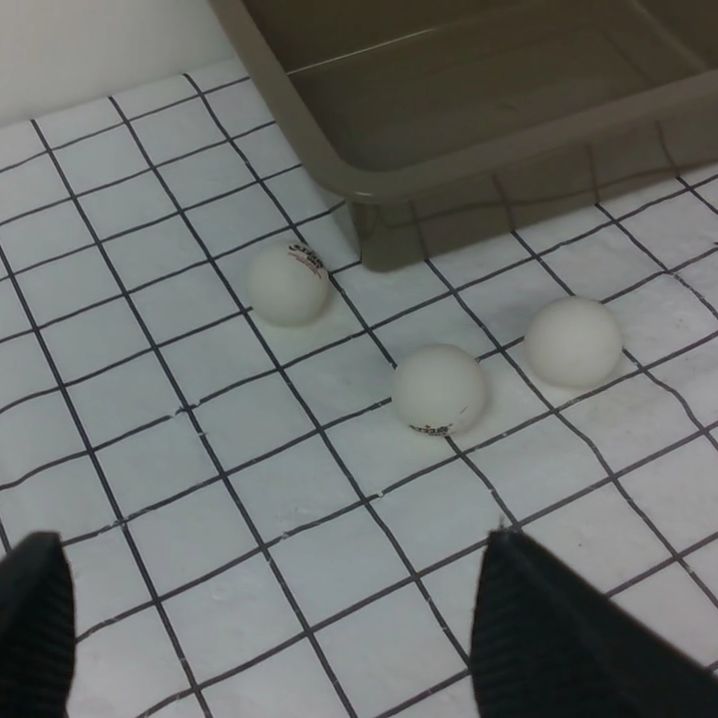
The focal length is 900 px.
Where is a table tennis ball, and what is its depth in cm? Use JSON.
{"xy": [438, 377], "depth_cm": 37.9}
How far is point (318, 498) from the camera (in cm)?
38.6
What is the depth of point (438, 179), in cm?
36.4
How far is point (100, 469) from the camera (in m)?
0.401
